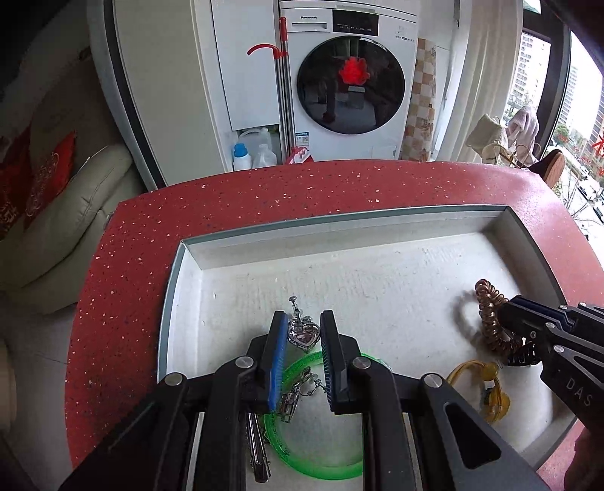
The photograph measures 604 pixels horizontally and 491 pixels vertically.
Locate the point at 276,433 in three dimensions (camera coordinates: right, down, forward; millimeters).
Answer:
(-15, 91, 97)

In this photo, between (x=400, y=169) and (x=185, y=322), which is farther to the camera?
(x=400, y=169)

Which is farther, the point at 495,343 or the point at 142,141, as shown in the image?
the point at 142,141

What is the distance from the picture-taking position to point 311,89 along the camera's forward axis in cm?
79.7

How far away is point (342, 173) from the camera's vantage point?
9.71 inches

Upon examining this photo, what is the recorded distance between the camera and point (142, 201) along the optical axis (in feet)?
0.79

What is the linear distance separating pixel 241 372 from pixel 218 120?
881 mm

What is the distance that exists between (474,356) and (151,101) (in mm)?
914

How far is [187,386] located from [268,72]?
1.07m

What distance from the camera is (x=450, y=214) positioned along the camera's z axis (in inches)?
6.33

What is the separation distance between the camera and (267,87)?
0.80m

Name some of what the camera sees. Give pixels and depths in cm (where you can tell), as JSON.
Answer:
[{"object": "red speckled table", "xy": [124, 302], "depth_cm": 15.8}, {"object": "green bangle", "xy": [313, 453]}, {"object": "silver clip", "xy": [256, 446], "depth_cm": 9.1}, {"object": "hair tie", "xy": [489, 312]}, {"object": "white tray", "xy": [340, 222], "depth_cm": 15.4}, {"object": "silver heart pendant", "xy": [303, 334], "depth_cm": 12.7}]

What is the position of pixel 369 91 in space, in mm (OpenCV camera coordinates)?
(289, -744, 816)

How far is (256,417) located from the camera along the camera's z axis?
0.10m

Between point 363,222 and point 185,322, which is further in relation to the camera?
point 363,222

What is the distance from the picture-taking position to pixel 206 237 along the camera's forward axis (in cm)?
14.6

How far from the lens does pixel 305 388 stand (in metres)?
0.11

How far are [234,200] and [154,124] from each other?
677mm
